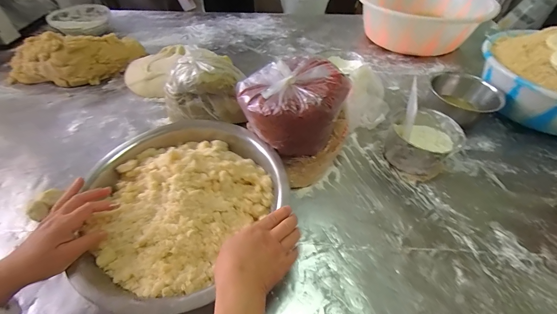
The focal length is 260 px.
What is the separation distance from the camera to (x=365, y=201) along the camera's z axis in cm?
55.5

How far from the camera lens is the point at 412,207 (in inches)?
21.49

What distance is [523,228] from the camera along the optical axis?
1.681ft

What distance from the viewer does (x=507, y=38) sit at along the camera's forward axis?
76.7 cm

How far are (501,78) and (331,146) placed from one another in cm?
54.3

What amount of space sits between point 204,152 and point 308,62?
286 millimetres

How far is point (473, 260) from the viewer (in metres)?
0.472

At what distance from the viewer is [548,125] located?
0.666 m

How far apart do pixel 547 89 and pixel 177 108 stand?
0.901 m

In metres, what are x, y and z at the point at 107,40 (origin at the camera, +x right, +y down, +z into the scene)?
(-0.570, -0.389, 0.861)

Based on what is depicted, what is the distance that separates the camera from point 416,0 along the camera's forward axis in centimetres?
111.8

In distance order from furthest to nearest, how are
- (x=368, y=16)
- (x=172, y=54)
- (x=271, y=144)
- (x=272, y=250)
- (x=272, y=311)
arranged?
(x=368, y=16) → (x=172, y=54) → (x=271, y=144) → (x=272, y=311) → (x=272, y=250)

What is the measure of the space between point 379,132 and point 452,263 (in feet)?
1.138

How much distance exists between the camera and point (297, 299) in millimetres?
433

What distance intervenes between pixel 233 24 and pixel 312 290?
1.120m

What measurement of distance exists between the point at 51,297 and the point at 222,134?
404mm

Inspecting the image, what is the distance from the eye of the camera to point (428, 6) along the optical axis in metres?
1.127

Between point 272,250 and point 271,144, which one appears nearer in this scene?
point 272,250

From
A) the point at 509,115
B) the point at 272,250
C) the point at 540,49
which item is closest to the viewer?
the point at 272,250

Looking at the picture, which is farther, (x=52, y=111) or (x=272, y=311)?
(x=52, y=111)

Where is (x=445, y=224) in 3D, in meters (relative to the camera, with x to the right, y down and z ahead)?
(0.336, 0.135, 0.520)

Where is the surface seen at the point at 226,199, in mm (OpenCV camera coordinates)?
(-95, 77, 468)

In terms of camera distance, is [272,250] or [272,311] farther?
[272,311]
